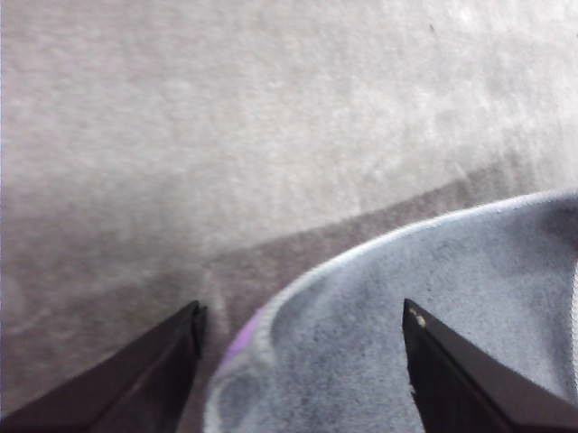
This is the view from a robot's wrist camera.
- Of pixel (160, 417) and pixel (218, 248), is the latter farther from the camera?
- Yep.
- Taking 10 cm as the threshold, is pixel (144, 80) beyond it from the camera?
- Yep.
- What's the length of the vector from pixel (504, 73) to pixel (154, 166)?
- About 23.2 cm.
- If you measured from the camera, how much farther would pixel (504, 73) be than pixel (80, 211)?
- It's 14.9 cm deeper.
